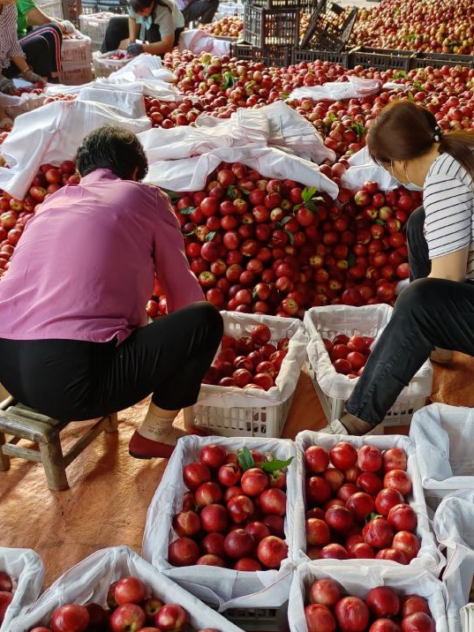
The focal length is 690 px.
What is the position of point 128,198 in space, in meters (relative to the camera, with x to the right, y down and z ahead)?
(-0.35, -0.39, 2.31)

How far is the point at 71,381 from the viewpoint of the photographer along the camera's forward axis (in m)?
2.24

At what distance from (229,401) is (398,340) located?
2.17ft

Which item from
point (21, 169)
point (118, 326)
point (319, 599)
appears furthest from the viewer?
point (21, 169)

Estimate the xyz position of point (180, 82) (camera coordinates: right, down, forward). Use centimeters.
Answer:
(-44, -184, 557)

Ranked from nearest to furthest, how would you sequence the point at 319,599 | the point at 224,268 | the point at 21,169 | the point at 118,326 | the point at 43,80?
the point at 319,599 < the point at 118,326 < the point at 224,268 < the point at 21,169 < the point at 43,80

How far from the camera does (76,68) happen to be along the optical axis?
8.03 m

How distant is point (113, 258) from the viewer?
2.22 m

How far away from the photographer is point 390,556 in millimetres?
1847

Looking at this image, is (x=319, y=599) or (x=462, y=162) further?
(x=462, y=162)

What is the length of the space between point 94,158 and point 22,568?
1.36 metres

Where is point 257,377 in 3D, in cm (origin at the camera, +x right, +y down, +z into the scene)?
(8, 24, 268)

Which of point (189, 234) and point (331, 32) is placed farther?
point (331, 32)

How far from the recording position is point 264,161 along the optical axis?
3.57 m

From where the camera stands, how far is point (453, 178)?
236 centimetres

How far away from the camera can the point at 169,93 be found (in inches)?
193

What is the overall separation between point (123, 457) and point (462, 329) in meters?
1.36

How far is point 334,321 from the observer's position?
309 cm

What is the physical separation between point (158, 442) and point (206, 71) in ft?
12.8

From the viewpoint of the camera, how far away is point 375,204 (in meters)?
3.59

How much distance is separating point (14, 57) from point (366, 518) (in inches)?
247

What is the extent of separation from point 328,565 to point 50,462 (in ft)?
3.68

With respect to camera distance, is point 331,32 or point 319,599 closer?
point 319,599
